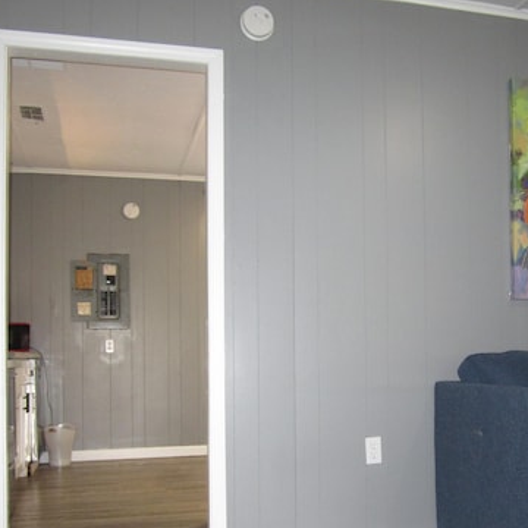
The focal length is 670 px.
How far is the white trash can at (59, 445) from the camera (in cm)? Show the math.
Opposite edges: (59, 423), (59, 467)
Actual size ~ 35.4 cm
Size in the image = 467 - 423 = 44 px
Depth = focal length * actual size / size in the image = 670 * 35.4 / 44 = 539.0 cm
